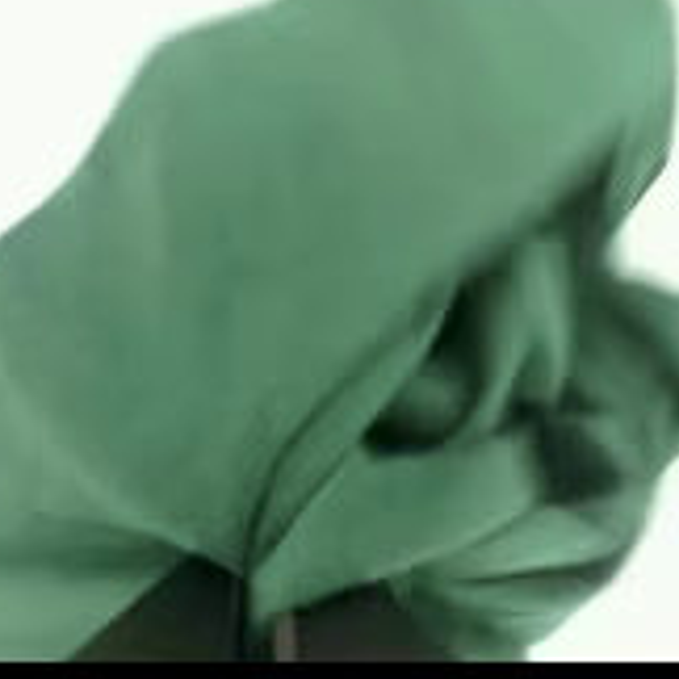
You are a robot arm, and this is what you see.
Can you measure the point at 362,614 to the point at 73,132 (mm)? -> Straight line: 217 mm.
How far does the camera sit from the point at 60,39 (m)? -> 0.312 m from the camera.
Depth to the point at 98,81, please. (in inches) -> Roughly 12.2 in from the viewpoint.
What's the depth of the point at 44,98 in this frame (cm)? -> Maybe 31.1 cm.
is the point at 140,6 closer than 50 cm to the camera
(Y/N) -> Y
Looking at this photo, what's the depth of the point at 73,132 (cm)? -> Around 31.0 cm.
